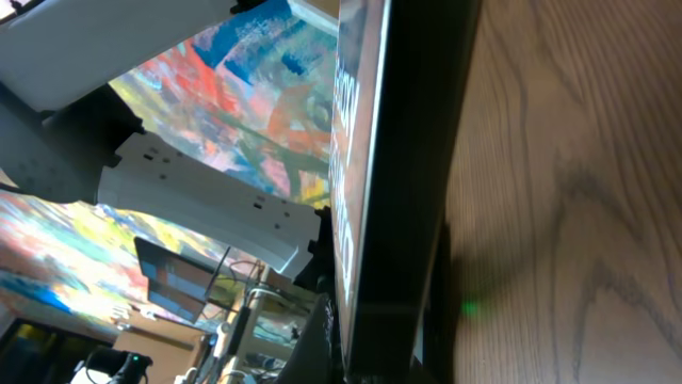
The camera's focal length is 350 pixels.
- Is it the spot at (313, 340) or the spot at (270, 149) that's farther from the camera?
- The spot at (270, 149)
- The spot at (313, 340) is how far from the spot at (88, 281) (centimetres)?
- 335.2 cm
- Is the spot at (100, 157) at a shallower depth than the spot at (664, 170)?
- No
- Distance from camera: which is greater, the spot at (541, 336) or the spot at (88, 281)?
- The spot at (88, 281)
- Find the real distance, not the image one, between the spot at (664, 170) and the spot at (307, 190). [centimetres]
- 113.5 cm
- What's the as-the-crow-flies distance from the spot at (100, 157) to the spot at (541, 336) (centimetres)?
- 38.0 cm
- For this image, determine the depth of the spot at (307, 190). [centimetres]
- 131.8 cm
